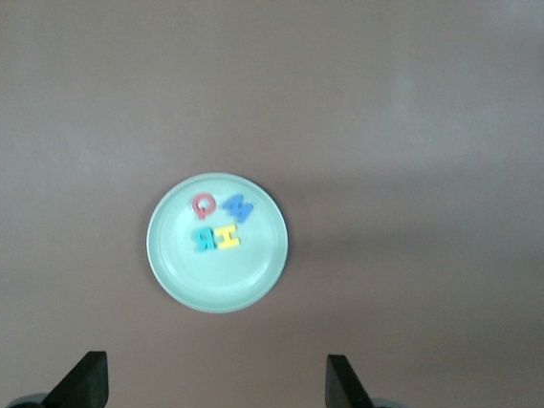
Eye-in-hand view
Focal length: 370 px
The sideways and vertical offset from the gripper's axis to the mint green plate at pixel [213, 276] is 1.2 inches to the left and 1.4 inches down.
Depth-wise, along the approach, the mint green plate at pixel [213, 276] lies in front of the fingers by 15.3 inches.
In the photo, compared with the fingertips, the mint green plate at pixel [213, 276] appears higher.
